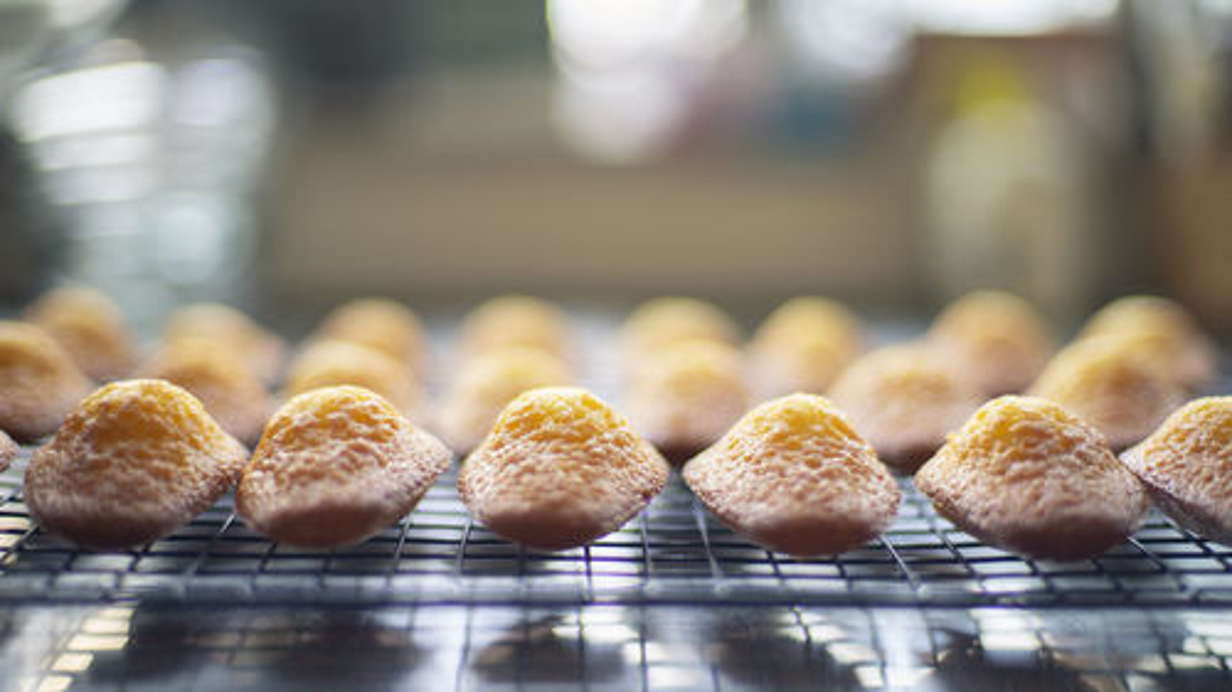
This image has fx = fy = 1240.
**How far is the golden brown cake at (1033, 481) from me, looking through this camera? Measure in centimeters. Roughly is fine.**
27

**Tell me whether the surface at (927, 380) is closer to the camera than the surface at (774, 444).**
no

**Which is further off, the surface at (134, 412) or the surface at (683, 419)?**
surface at (683, 419)

